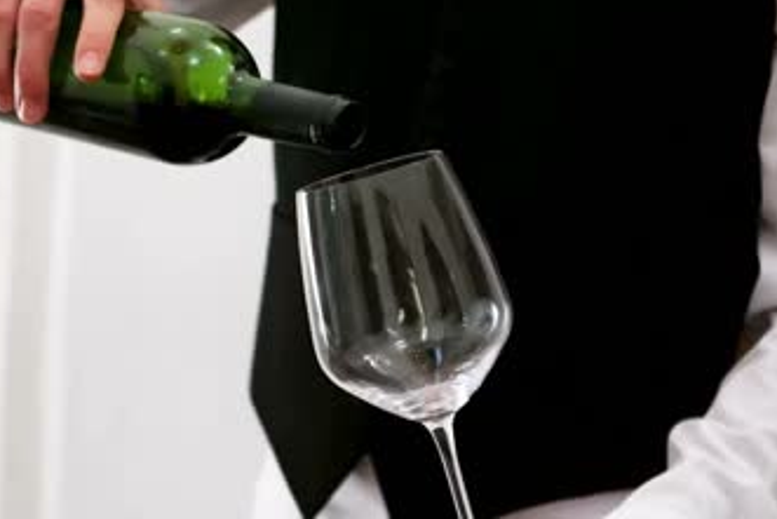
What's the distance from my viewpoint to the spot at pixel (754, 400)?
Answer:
1.47 m
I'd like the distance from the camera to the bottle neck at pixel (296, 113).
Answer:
1.36 m
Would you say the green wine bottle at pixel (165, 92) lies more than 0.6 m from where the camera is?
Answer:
yes
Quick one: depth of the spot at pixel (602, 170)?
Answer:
1.62 m
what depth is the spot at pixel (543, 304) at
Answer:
1.63 m
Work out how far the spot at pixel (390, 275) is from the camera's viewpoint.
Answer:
1.25 m
